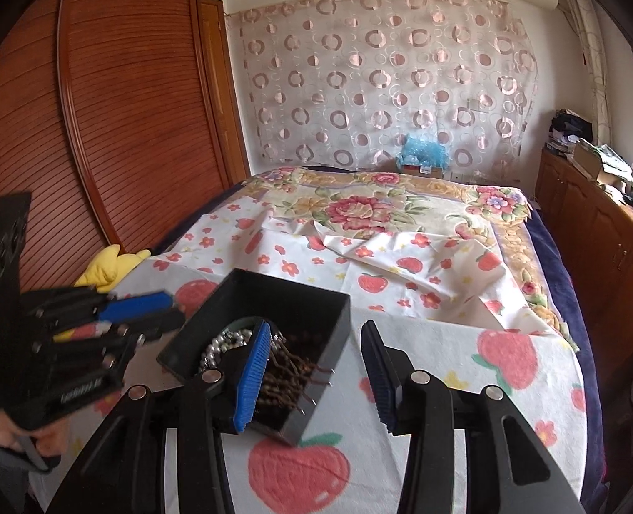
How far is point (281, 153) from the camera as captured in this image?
82.96 inches

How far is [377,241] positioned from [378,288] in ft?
0.68

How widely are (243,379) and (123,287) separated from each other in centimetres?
41.8

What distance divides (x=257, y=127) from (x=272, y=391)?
2263 millimetres

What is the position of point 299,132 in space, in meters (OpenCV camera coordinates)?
(-0.141, -1.031, 1.941)

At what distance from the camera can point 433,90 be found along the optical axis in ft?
4.58

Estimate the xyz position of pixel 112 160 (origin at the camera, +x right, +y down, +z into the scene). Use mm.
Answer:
(-729, -352, 655)

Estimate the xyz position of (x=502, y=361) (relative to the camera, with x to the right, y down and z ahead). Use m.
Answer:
(0.185, 0.102, 0.189)

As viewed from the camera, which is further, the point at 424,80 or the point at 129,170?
the point at 424,80

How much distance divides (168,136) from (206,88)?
34.5cm

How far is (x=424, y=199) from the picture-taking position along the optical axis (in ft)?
3.40

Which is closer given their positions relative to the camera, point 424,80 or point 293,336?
point 293,336

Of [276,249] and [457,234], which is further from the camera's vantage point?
[457,234]

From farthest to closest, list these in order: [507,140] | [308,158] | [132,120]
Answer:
[308,158], [507,140], [132,120]

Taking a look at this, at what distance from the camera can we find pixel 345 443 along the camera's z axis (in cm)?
16.2

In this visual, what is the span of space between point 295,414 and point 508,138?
2.07 metres

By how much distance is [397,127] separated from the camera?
1.68 meters

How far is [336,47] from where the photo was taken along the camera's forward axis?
4.606 ft

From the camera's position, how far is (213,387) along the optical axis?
2.62 inches

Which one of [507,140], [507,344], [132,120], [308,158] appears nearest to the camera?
[507,344]

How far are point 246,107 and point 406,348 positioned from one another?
2.30 meters

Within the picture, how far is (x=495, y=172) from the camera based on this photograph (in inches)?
59.35

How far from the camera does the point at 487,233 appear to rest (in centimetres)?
81.6
